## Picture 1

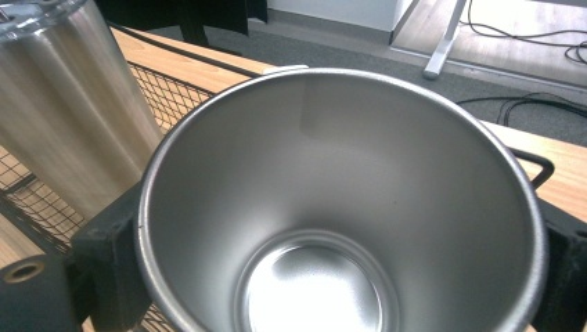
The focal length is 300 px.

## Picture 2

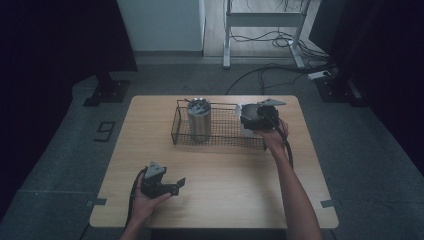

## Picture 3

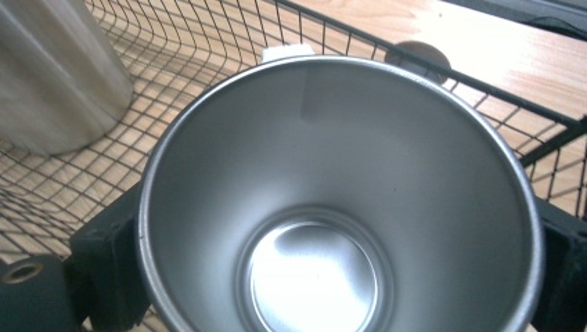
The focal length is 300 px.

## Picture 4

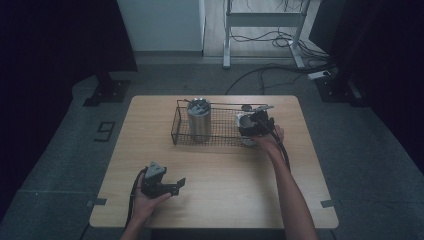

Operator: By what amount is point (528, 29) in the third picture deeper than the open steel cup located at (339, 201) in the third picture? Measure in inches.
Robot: Estimated 5.3 in.
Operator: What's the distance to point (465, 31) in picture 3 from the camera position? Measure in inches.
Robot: 9.8 in, roughly.
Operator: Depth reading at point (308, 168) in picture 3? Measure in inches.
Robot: Its depth is about 4.2 in.
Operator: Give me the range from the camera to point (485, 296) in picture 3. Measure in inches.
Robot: Looks like 2.7 in.
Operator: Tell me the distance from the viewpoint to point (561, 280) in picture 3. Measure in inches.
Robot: Depth: 2.5 in.
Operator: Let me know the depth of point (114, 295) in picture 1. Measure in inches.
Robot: It's about 2.5 in away.
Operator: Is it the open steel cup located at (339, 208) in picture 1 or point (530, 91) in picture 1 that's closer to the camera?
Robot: Should be the open steel cup located at (339, 208) in picture 1.
